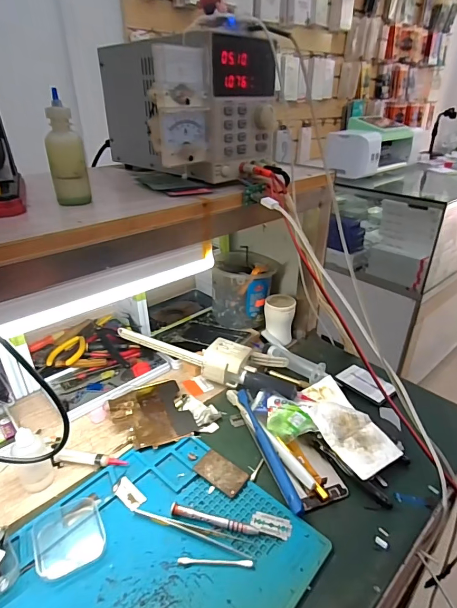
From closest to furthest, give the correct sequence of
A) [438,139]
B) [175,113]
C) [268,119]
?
[175,113] → [268,119] → [438,139]

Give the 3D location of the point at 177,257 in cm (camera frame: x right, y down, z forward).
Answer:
(-5.7, -5.3, 42.7)

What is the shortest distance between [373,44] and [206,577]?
255.0 cm

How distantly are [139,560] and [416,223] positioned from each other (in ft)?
3.647

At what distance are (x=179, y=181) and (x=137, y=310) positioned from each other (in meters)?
0.274

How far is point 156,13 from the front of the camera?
50.15 inches

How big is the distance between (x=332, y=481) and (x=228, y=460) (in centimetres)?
12.4

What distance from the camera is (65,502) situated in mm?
421

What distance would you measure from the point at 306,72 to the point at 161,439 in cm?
190.8

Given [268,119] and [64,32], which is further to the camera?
[64,32]

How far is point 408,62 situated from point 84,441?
2.788m

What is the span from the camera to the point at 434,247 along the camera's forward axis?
1.095 m

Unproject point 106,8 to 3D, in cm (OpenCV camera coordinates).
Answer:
(-38.9, -94.5, 121.0)

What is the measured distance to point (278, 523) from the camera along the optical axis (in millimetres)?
397

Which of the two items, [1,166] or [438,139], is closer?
[1,166]

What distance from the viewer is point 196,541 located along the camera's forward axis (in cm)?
38.3

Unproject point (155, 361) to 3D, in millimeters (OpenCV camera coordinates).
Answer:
(-126, 99, 651)

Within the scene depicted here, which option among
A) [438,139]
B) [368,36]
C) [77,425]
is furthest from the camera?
[368,36]

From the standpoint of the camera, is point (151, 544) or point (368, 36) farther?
point (368, 36)

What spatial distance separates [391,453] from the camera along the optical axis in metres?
0.460

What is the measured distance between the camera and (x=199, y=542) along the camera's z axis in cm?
38.2

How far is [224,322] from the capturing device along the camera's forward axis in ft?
2.350

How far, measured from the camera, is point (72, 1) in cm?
114.1
